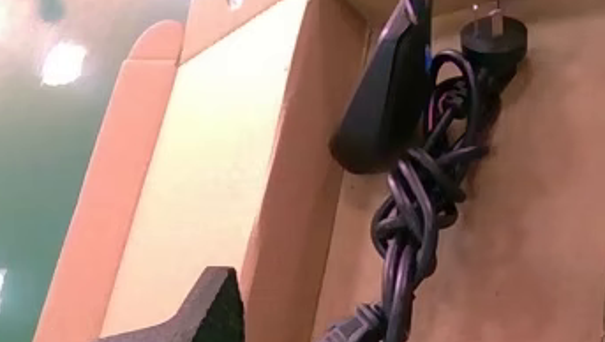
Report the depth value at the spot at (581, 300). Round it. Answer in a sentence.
The image puts the spot at (581, 300) at a depth of 0.33 metres.
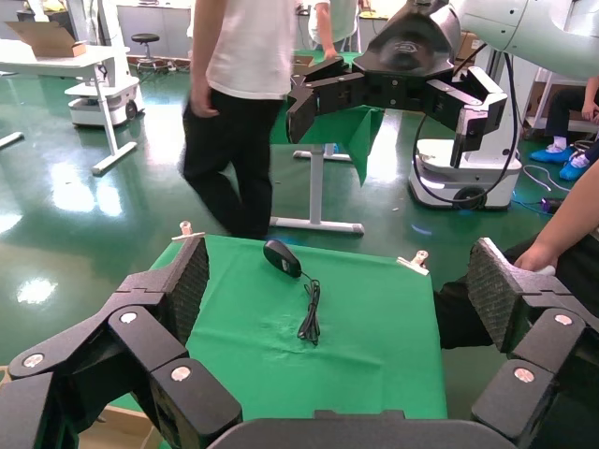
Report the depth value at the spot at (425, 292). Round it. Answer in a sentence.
The image puts the spot at (425, 292) at a depth of 0.80 metres.
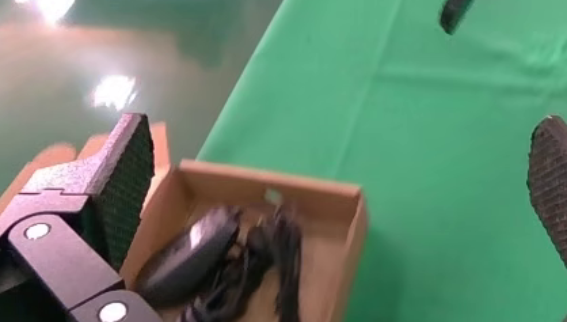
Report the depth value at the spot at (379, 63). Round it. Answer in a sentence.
The image puts the spot at (379, 63) at a depth of 0.64 metres.
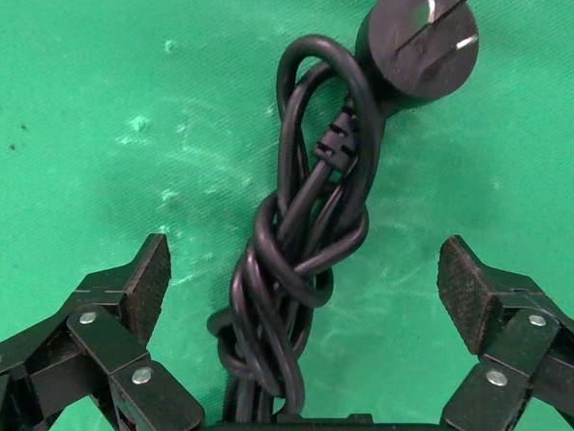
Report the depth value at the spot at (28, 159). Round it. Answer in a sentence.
The image puts the spot at (28, 159) at a depth of 0.17 metres.
